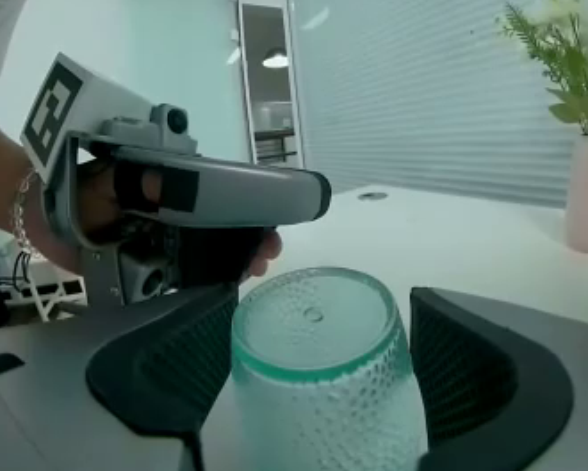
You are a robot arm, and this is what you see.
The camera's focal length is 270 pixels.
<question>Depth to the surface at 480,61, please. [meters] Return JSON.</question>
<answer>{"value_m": 0.398}</answer>
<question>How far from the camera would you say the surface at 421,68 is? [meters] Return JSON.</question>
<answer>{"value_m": 0.528}</answer>
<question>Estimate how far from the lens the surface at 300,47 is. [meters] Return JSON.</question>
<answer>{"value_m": 0.943}</answer>
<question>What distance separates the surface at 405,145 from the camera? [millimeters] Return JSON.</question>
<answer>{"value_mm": 668}</answer>
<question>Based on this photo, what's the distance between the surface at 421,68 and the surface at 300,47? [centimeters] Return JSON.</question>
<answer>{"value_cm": 63.8}</answer>
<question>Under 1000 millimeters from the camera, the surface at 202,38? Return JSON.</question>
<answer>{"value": false}</answer>
